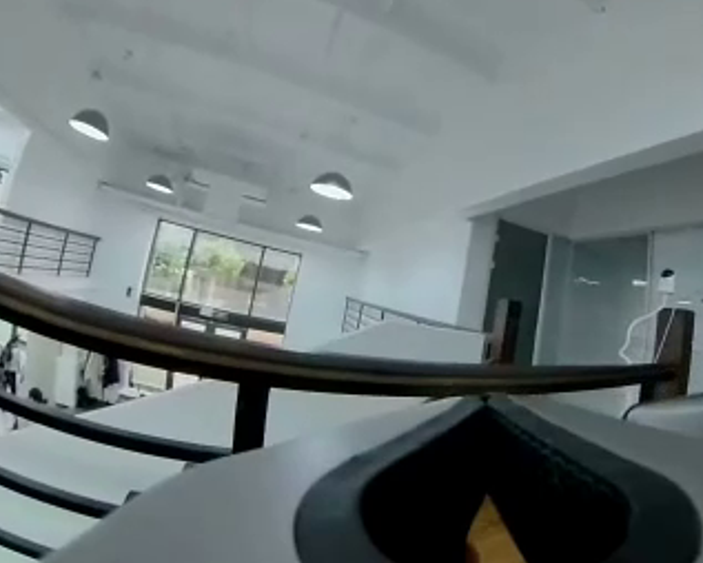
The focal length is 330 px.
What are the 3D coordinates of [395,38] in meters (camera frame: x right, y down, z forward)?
(0.278, -2.433, 2.899)

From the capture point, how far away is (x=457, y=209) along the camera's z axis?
3382mm

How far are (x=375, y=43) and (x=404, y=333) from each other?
9.651 ft

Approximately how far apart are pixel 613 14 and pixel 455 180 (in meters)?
2.329

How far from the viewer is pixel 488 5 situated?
83.23 inches

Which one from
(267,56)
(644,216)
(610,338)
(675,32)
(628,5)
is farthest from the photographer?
(267,56)

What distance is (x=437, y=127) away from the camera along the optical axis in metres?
4.173

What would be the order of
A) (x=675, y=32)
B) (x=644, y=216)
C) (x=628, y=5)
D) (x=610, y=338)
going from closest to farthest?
(x=675, y=32) → (x=628, y=5) → (x=644, y=216) → (x=610, y=338)

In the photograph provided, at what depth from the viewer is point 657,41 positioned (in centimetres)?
108.2

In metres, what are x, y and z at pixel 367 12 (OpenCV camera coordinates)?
(-0.047, -2.541, 2.696)

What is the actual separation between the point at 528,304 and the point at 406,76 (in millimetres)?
3228

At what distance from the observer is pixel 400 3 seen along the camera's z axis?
245.8 centimetres

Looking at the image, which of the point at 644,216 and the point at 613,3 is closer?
the point at 613,3

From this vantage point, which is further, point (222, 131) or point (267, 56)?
point (222, 131)

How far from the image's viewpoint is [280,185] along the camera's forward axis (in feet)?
22.801

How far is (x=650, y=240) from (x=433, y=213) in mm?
2706

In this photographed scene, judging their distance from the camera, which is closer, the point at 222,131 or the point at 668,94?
the point at 668,94

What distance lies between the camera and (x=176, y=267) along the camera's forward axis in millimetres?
7289

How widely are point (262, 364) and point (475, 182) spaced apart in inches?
117.11

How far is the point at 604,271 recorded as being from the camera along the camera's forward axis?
3357mm

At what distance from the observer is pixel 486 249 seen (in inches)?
140.72

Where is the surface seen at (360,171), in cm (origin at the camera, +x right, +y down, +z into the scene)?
(9.0, -187.9, 571.6)

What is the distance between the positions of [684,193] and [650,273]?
1003mm
